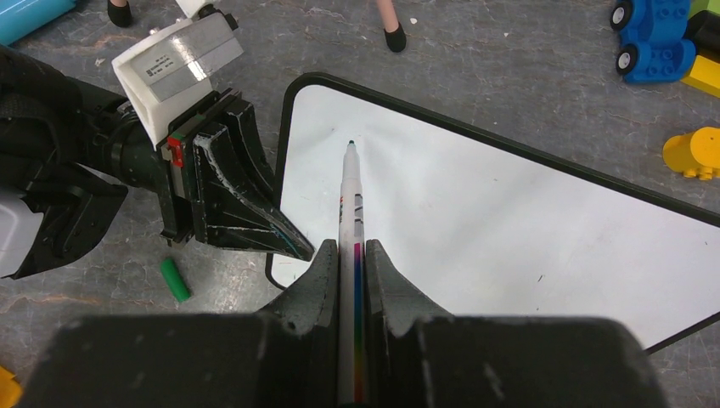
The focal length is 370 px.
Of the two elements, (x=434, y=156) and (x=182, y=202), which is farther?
(x=182, y=202)

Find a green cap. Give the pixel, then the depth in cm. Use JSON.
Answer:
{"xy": [176, 279], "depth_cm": 34.6}

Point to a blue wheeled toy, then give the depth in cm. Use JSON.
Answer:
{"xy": [649, 43], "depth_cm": 35.7}

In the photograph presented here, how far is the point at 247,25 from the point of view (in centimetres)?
37.6

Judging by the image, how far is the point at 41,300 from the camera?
1.144 feet

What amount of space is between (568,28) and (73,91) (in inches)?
17.47

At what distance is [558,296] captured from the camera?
25.3 cm

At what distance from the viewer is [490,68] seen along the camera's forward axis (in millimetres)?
378

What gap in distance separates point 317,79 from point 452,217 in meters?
0.11

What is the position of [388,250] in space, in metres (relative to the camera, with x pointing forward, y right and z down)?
(0.259, 0.021, 0.032)

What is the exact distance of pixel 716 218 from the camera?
7.21 inches

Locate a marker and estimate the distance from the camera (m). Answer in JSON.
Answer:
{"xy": [352, 195], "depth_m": 0.151}

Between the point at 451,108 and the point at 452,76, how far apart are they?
0.113 ft

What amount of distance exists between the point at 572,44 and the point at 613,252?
0.27m

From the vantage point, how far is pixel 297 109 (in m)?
0.20

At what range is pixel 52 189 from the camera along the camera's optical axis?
228 mm

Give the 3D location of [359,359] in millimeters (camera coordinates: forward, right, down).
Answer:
(90, 0, 38)

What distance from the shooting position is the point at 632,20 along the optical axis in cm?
36.0

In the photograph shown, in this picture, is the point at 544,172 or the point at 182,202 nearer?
the point at 544,172
